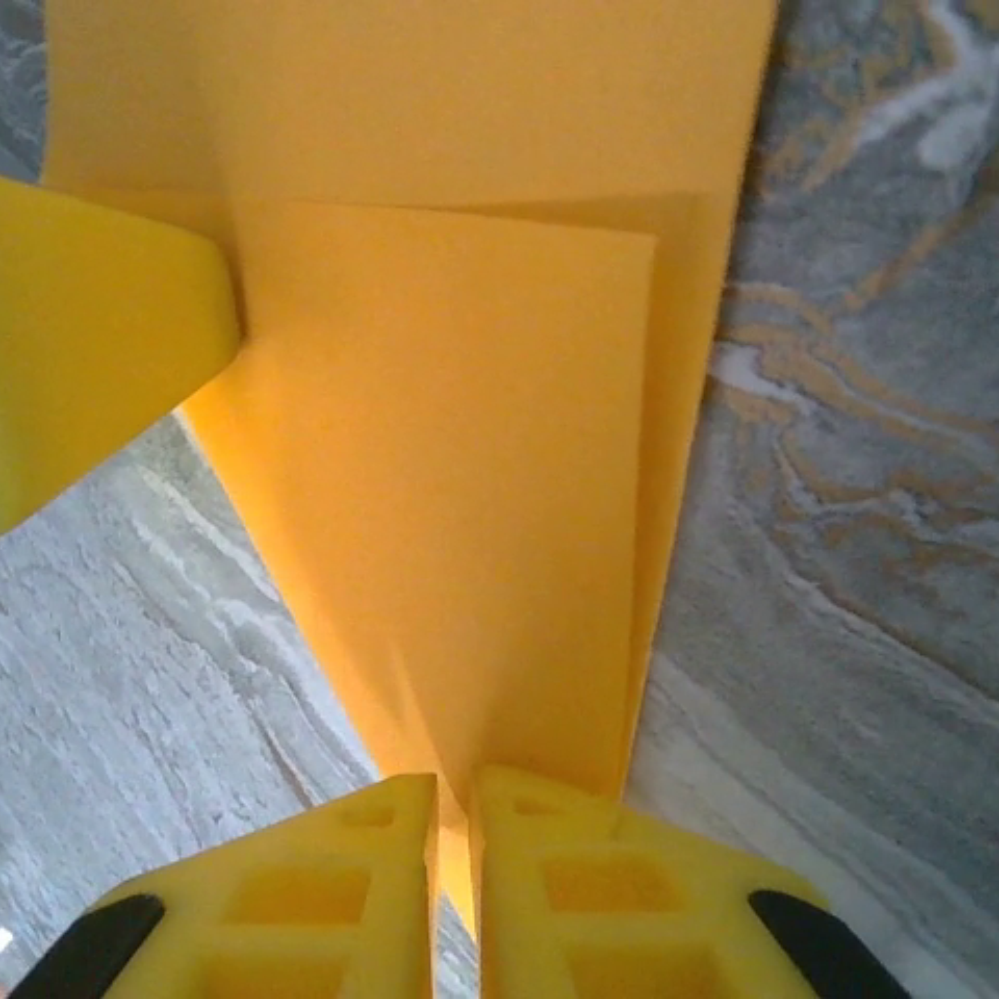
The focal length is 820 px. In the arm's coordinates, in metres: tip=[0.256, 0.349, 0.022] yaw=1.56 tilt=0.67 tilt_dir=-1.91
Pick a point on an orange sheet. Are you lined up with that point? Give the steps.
Orange sheet: pixel (471, 202)
Spot straight below the gripper: (484, 785)
Gap right in the image ≈ 0.002 m
Gap up in the image ≈ 0.066 m
Image right, in the arm's axes = (cos(yaw), sin(yaw)) = (cos(1.56), sin(1.56)) = (0.011, 1.000)
Image up, in the arm's axes = (-sin(yaw), cos(yaw)) = (-1.000, 0.011)
Move = gap right · image right + gap up · image up = 0.002 · (0.011, 1.000) + 0.066 · (-1.000, 0.011) = (-0.066, 0.003) m
New position = tip + move = (0.256, 0.349) + (-0.066, 0.003) = (0.190, 0.352) m
Length of the move = √((-0.066)² + 0.003²) = 0.066 m
Lined up (within 0.02 m)? 0.066 ≥ 0.02, so no
